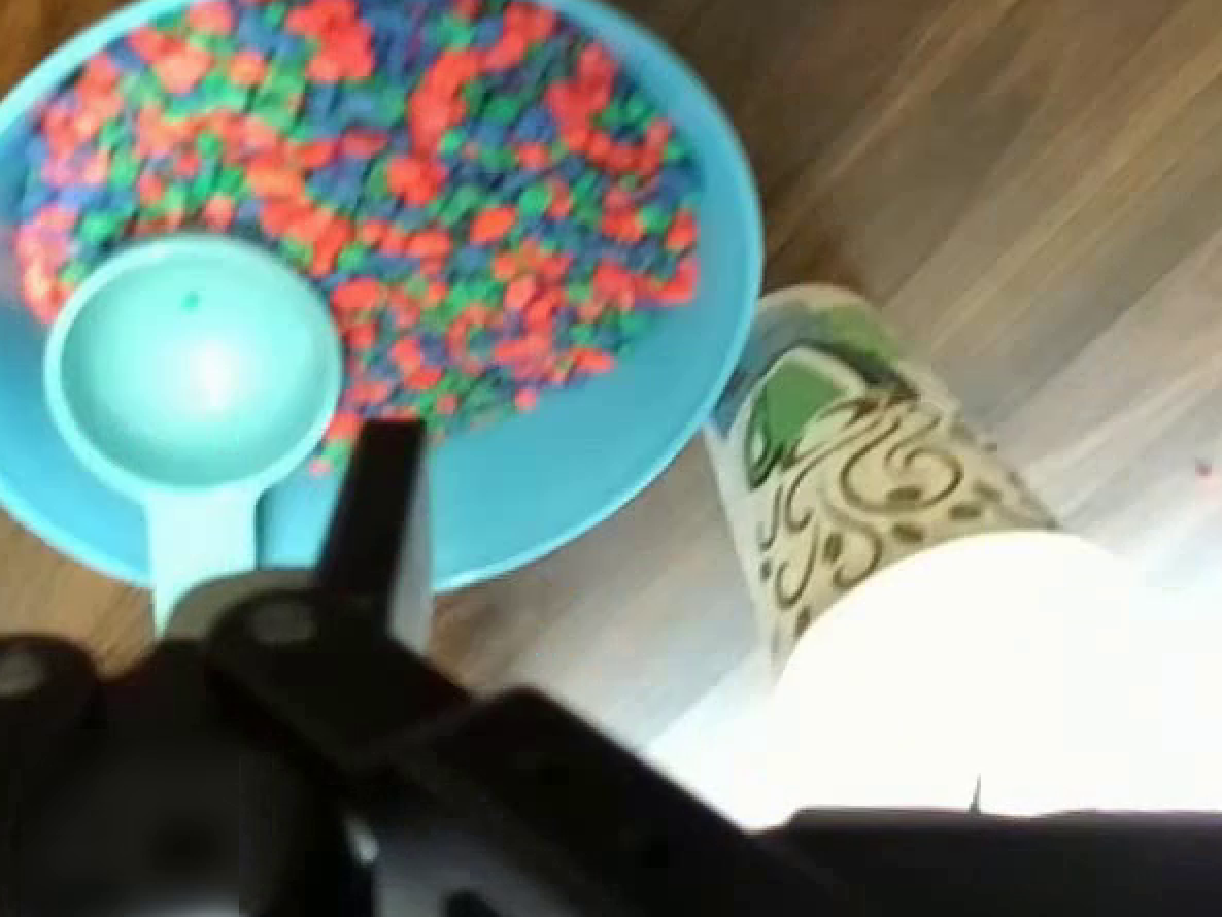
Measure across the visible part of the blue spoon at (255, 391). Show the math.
Actual span ~ 6.1 cm
Opposite edges: (93, 474), (343, 347)
Span in pixels = sqrt((343 - 93)**2 + (474 - 347)**2) = 280 px
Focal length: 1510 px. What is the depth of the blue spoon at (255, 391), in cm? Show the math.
Distance from the camera = focal length * actual span / span in pixels = 1510 * 6.1 / 280 = 32.9 cm
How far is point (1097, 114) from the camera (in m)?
0.41
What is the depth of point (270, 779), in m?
0.11
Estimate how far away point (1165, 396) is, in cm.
49.5
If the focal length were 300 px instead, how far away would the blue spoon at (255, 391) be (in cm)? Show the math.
Distance from the camera = focal length * actual span / span in pixels = 300 * 6.1 / 280 = 6.5 cm
